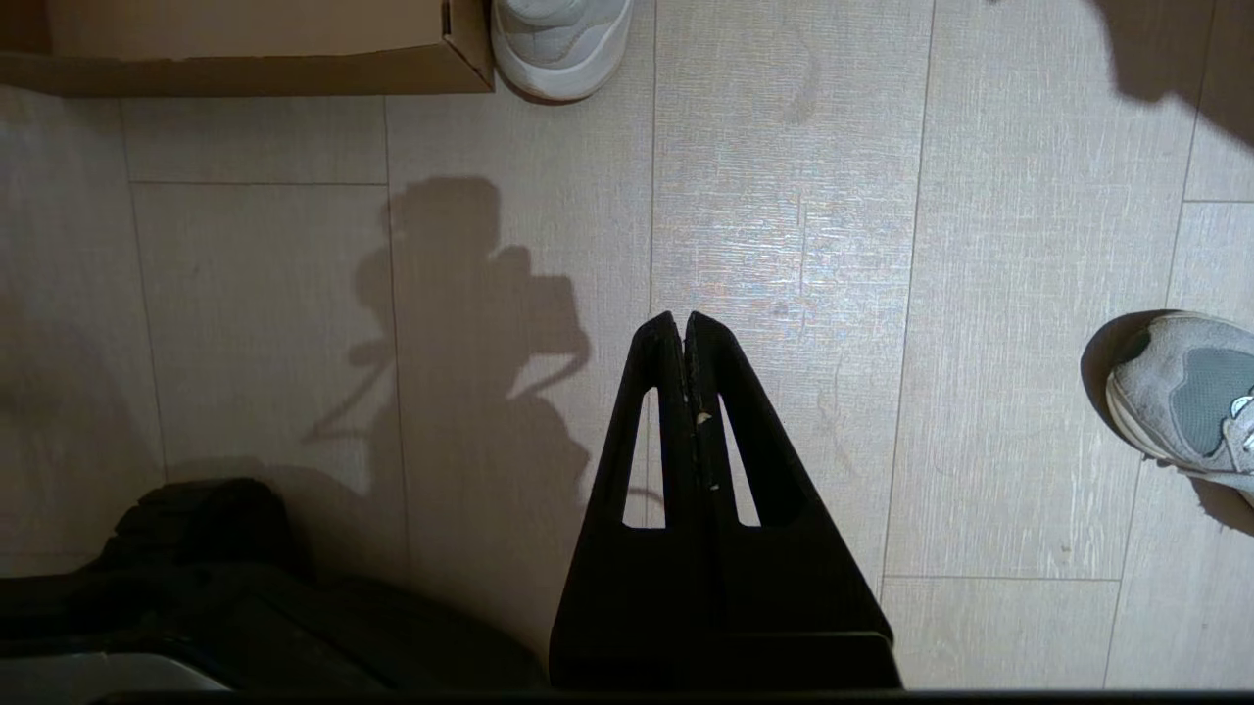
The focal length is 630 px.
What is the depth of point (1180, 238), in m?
0.463
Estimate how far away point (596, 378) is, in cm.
49.6
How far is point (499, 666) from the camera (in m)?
0.494
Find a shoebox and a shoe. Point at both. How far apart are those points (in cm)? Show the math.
Shoebox: at (111, 60), depth ≈ 39.3 cm
Shoe: at (559, 37), depth ≈ 40.3 cm
Offset in the image plane ≈ 28.2 cm
Depth offset = 40.3 - 39.3 = 1.0 cm
Total distance = √(offset in the image plane² + depth offset²) = √(28.2² + 1.0²) = 28.2 cm
